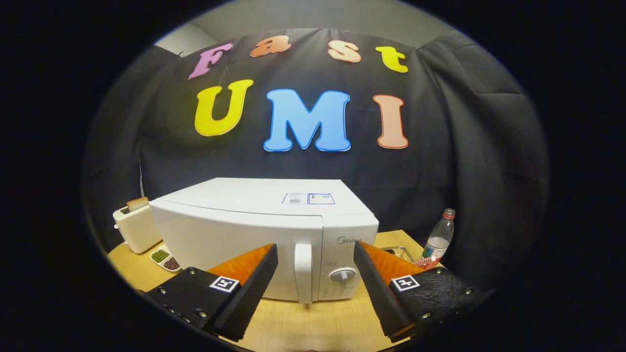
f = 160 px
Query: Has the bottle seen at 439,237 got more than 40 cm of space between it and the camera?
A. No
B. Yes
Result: A. No
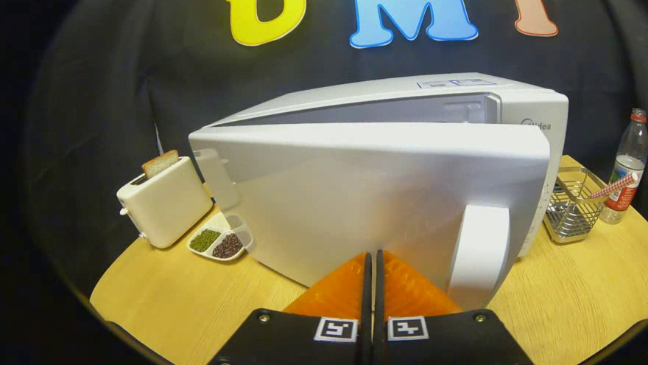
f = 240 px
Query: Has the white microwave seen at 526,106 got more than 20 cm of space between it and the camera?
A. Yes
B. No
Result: B. No
